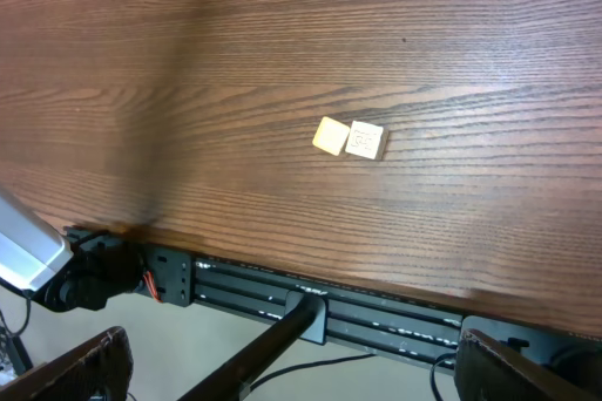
What's the distance from the claw tips to the yellow block seen at (332, 134)?
A. 153.6 cm
B. 88.7 cm
C. 51.2 cm
D. 29.6 cm
-> D. 29.6 cm
What side-to-side motion aligns the claw with the white block seen at (366, 142)?
A. left: 6.8 cm
B. right: 6.8 cm
-> B. right: 6.8 cm
how much further forward from fingertips to the white block seen at (366, 142)
A. 27.7 cm
B. 16.9 cm
-> A. 27.7 cm
